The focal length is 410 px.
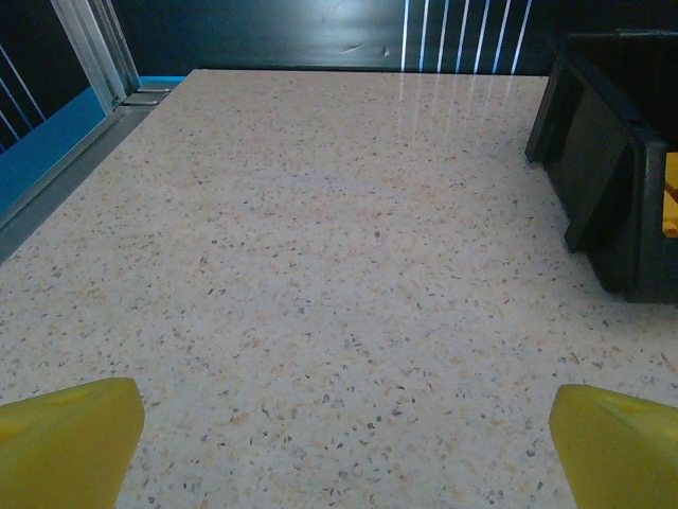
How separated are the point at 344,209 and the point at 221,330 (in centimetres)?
11.1

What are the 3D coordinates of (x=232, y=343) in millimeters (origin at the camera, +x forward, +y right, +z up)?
(200, -52, -43)

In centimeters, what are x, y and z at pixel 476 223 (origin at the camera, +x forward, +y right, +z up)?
(25.4, 8.5, 1.9)

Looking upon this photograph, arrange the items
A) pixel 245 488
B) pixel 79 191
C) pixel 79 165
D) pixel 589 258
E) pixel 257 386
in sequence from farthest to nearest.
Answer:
pixel 79 165, pixel 79 191, pixel 589 258, pixel 257 386, pixel 245 488

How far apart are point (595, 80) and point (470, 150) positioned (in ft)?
0.350

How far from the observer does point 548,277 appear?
22.1 cm

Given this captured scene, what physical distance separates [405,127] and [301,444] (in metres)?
0.261

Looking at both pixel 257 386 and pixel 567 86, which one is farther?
pixel 567 86

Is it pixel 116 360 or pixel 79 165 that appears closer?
pixel 116 360

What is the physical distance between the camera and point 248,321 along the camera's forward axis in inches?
8.20

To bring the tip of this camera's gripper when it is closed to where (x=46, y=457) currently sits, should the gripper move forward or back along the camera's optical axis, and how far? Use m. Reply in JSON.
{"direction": "back", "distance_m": 0.028}

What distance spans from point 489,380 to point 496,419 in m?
0.018

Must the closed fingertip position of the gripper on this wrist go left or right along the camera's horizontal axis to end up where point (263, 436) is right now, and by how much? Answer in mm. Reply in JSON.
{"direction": "left", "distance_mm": 32}

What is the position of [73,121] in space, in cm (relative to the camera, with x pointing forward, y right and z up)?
(42.1, -27.3, 13.6)

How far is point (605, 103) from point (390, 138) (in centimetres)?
16.0

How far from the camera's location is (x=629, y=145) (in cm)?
17.8

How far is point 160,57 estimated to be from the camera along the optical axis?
45.8 cm

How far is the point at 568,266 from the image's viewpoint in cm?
22.6

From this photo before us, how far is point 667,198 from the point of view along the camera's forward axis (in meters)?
0.205

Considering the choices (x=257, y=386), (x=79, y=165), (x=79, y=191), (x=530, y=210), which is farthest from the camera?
(x=79, y=165)

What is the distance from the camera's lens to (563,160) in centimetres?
25.7

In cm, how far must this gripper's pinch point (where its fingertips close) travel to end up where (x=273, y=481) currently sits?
8.5

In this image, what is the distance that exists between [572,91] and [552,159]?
0.046 m

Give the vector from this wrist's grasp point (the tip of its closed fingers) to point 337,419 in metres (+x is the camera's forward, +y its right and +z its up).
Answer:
(0.078, -0.002, -0.035)

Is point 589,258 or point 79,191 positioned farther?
point 79,191

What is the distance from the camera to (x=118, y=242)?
0.254m

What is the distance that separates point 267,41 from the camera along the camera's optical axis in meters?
0.429
